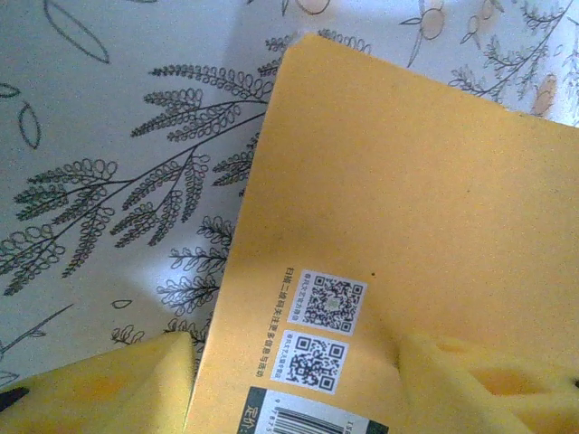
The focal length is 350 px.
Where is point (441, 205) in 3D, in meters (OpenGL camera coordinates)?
(0.042, 0.003, -0.099)

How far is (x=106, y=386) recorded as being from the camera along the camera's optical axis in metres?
0.071

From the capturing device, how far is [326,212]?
92mm

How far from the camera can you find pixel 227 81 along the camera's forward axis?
84 mm

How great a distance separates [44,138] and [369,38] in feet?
0.284

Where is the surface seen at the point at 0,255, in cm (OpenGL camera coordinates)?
(-5.8, -0.8, -6.9)

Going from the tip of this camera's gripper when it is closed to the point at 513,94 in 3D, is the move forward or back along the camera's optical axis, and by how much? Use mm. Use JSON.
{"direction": "forward", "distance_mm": 58}

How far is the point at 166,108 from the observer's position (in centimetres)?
7.8

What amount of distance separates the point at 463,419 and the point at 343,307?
39 millimetres

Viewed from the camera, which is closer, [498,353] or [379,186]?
[498,353]

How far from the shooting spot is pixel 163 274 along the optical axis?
0.293 feet

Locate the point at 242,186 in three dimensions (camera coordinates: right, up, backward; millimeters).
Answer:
(-13, 8, -94)

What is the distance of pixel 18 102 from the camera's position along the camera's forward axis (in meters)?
0.064

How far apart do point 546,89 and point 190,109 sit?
0.171 metres

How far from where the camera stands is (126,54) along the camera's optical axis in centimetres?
7.1

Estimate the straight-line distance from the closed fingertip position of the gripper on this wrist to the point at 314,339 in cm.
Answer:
0.4

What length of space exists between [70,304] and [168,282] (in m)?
0.022

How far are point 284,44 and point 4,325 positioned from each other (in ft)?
0.294

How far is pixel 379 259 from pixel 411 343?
0.074ft

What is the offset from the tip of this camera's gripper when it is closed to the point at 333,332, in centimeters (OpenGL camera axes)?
(0.9, 0.3, -0.1)

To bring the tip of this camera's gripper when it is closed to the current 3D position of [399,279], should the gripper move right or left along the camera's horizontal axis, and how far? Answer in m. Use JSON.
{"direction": "right", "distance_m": 0.028}

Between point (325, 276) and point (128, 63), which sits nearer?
point (128, 63)

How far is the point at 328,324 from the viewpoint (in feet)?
0.311

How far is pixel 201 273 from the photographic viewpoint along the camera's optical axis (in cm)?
9.5
